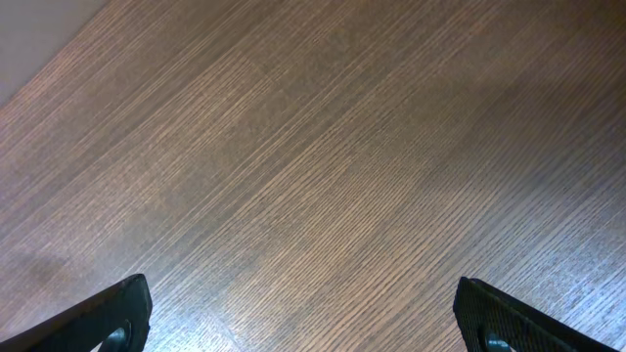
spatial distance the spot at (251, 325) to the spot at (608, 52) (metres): 0.354
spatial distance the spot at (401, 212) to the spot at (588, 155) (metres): 0.147
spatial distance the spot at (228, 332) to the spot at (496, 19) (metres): 0.337
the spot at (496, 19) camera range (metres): 0.264
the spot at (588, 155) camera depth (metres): 0.239
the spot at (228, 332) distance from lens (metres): 0.247
